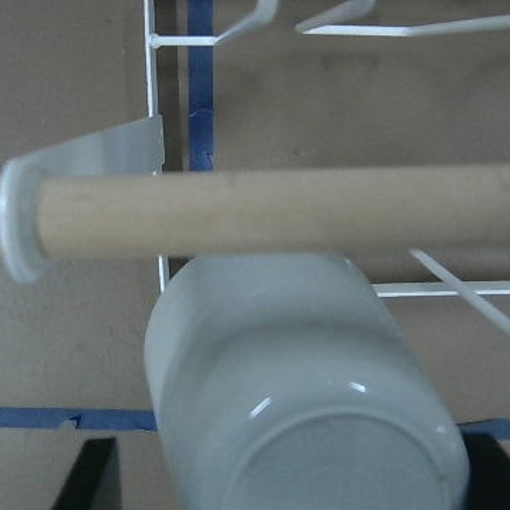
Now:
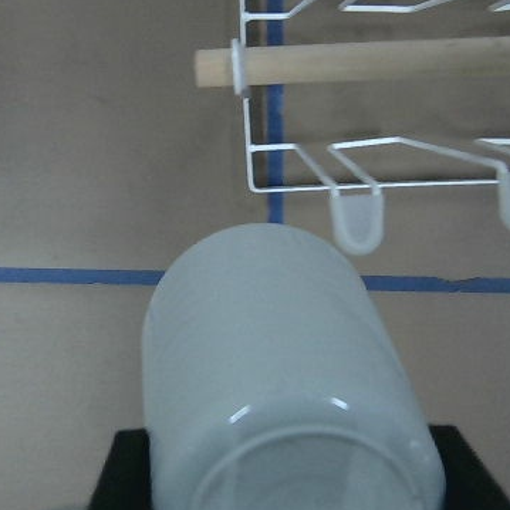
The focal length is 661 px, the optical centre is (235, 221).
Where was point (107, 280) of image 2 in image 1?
out of view
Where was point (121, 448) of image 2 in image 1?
on the gripper
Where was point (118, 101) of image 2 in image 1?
out of view
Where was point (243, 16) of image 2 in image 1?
[150, 40]
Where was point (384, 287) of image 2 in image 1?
hidden
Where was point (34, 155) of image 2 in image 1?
out of view
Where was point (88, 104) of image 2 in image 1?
out of view
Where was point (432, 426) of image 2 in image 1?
on the gripper
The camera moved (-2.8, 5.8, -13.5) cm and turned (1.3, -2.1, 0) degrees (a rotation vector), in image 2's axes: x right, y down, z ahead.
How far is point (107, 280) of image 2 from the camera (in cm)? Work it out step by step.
In image 1: out of view, so can't triangulate
Depth by eye ≈ 43.2 cm
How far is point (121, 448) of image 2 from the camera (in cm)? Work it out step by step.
In image 1: it moves with the camera, so can't triangulate
Depth by eye ≈ 14.3 cm
